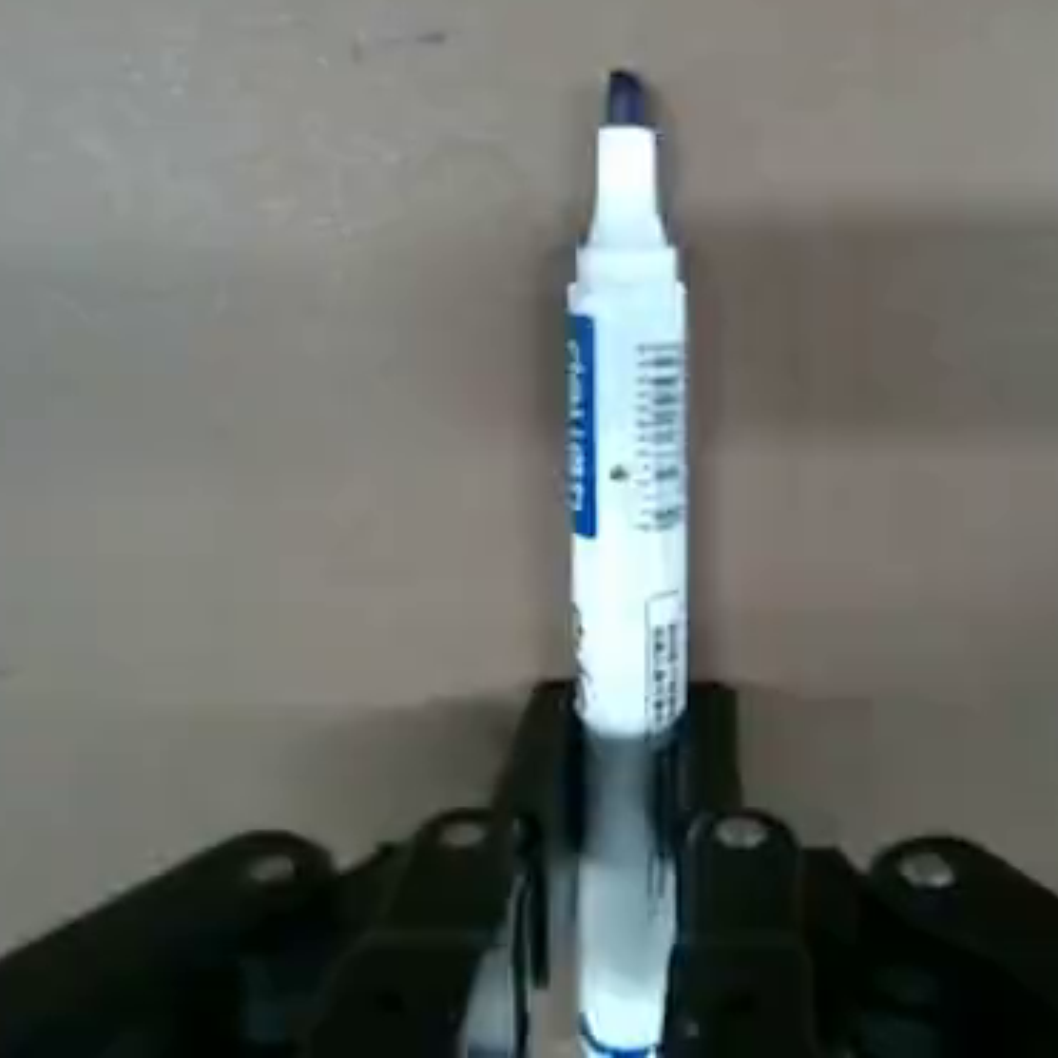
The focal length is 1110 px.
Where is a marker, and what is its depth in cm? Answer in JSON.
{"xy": [628, 289], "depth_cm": 13.3}
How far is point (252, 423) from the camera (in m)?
0.149
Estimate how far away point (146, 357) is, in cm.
14.7
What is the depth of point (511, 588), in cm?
15.2
